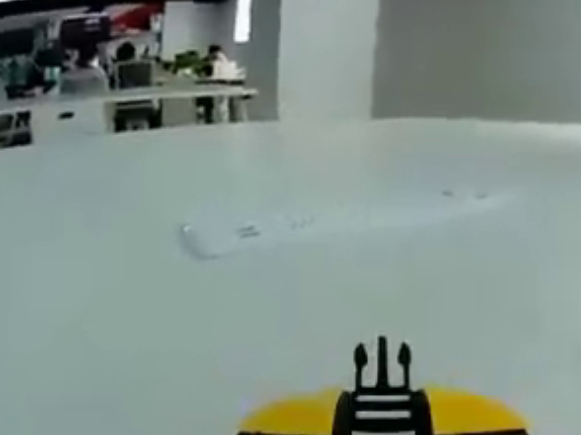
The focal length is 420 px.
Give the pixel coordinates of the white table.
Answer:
(16,352)

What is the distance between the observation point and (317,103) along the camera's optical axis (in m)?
2.22

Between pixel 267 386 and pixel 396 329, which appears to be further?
pixel 396 329

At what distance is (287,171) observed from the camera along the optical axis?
0.44 metres

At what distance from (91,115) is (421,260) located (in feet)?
6.08

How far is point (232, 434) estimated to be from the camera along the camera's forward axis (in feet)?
0.40

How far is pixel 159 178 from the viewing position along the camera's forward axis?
401 mm

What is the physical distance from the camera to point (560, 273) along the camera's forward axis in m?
0.22

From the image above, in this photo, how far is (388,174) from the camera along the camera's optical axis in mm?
429

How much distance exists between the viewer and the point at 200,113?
3451mm

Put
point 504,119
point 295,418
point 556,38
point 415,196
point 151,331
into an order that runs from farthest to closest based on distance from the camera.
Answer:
point 504,119
point 556,38
point 415,196
point 151,331
point 295,418

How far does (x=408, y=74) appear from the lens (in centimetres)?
305.0

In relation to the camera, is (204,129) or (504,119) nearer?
(204,129)

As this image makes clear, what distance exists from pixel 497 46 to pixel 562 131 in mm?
1670

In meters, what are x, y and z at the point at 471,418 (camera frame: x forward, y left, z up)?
(0.079, -0.038, -0.046)

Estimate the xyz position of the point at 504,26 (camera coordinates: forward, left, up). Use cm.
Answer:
(217.4, -131.0, 120.8)

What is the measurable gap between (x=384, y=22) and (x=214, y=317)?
11.638 ft

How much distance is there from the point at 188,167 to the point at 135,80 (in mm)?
2785
